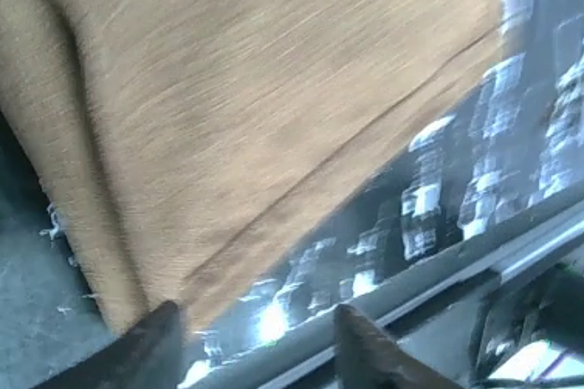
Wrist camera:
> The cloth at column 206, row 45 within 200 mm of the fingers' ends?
yep
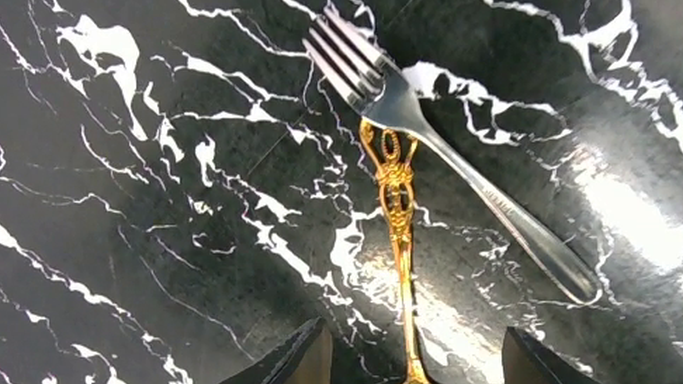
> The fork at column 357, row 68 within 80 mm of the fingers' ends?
nope
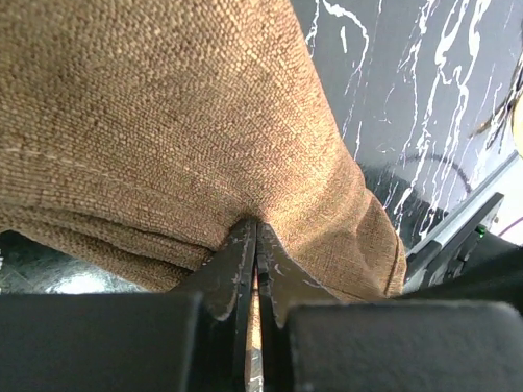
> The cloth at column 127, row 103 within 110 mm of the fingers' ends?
yep
